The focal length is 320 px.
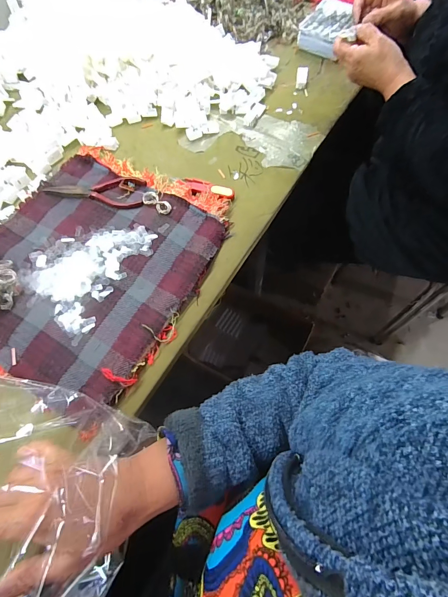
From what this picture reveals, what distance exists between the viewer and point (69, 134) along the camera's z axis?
1.815 ft

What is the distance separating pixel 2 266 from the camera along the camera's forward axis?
16.67 inches

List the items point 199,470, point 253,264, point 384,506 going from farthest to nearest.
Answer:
point 253,264 > point 199,470 > point 384,506

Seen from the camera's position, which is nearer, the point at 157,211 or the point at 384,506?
the point at 384,506

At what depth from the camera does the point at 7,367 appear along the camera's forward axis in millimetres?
381

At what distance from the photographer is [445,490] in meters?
0.144

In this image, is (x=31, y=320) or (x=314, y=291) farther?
(x=314, y=291)

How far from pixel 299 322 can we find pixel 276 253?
0.856ft

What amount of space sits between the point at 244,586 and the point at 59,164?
595 millimetres

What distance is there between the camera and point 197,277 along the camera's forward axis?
1.405 ft

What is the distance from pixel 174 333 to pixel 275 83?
1.723ft

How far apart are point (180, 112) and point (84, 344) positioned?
433mm

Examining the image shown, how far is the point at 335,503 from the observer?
17.8 centimetres

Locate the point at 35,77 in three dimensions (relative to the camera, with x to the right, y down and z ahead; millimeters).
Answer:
(-366, -430, 625)

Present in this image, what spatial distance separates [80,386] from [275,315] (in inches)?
34.25

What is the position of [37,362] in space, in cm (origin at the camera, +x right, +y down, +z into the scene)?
(-22.3, 7.7, 38.5)

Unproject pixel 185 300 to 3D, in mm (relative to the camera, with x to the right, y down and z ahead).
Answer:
(-51, 2, 425)

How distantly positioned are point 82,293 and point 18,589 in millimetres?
286

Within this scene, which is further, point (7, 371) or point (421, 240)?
point (421, 240)

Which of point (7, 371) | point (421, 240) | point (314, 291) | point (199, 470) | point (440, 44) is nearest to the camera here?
point (199, 470)

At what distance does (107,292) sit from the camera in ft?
1.376

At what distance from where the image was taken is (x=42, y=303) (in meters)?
0.411

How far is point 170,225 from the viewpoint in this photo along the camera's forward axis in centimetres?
45.6
